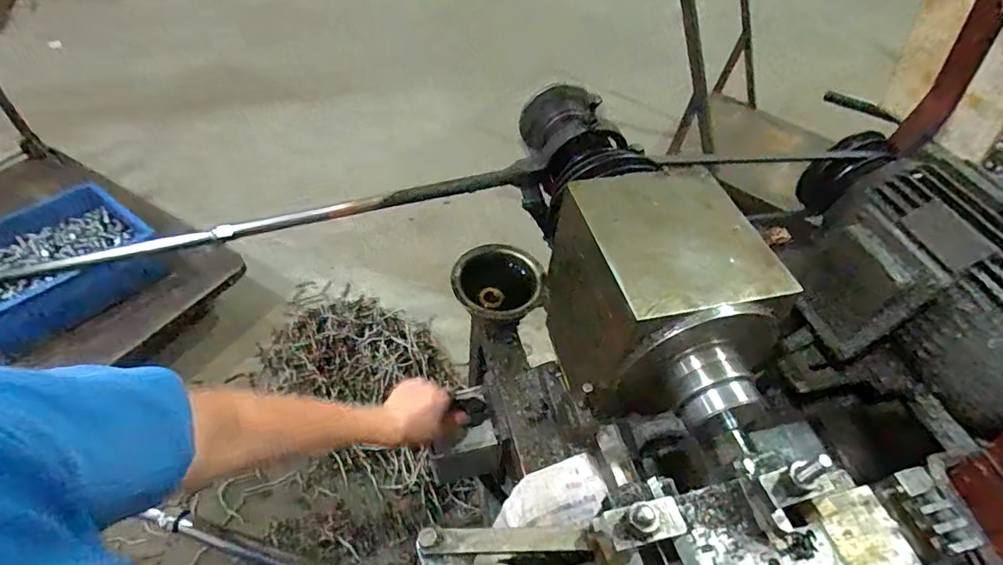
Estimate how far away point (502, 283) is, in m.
0.733
